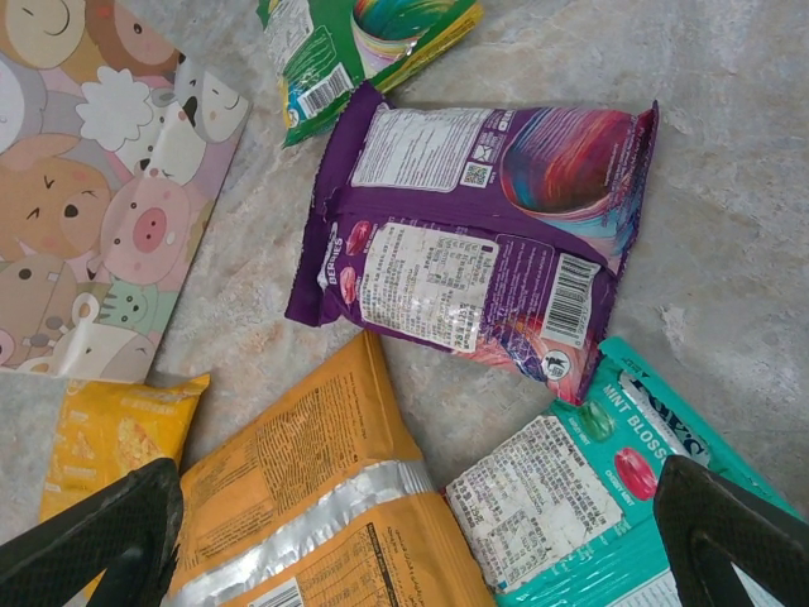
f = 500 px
With the camera's rightward direction counted as positive, is the sideways correction the gripper needs to line up with the teal packet at (551, 511) positive or negative? Answer: Positive
To move the teal packet at (551, 511) toward the frame edge it is already nearest, should the wrist yaw right or left? Answer: Left
